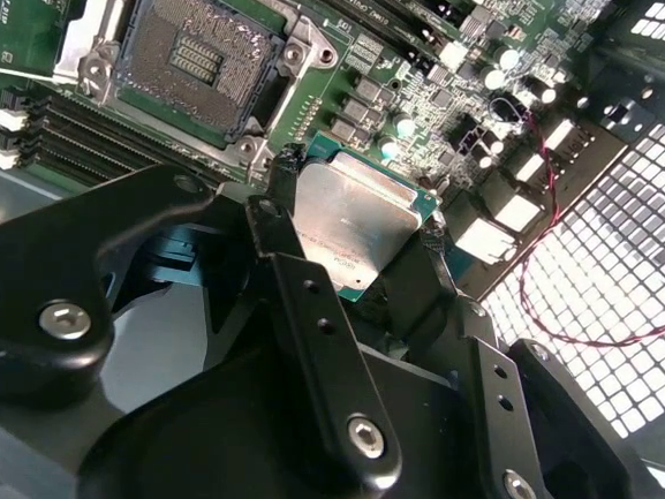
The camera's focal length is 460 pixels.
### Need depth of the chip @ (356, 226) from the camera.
14.7cm.

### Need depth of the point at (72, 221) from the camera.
7.9cm.

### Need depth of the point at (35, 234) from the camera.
7.3cm.

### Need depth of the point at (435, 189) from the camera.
22.5cm.

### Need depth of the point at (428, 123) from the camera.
20.9cm.

